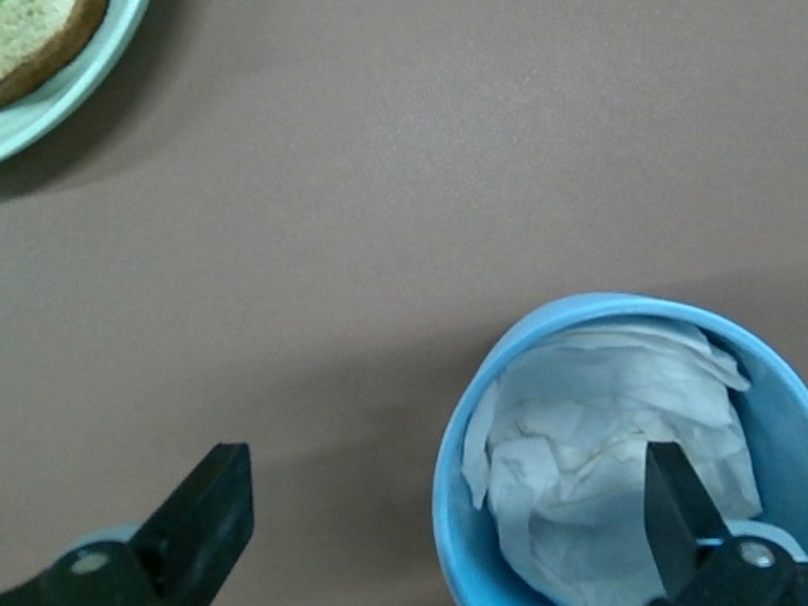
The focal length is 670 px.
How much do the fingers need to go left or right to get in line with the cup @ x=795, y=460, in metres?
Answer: 0.080 metres right
